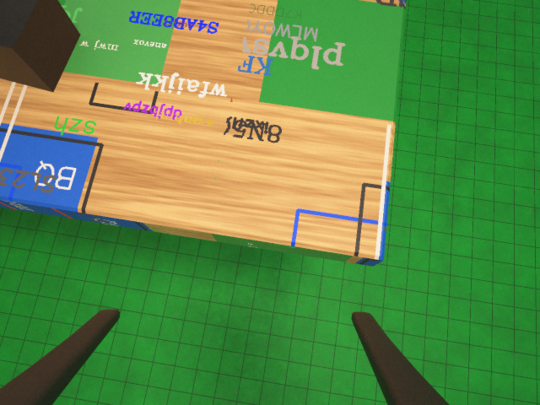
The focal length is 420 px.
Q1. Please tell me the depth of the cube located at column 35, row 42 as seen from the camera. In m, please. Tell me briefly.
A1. The cube located at column 35, row 42 appears at a camera distance of 0.241 m.

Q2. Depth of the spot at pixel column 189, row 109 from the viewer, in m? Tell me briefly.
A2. The spot at pixel column 189, row 109 has a depth from the camera of 0.265 m.

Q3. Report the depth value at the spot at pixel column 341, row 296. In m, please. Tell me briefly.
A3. The camera sees the spot at pixel column 341, row 296 at a depth of 0.843 m.

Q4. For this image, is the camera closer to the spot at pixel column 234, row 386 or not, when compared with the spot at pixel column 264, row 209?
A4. No.

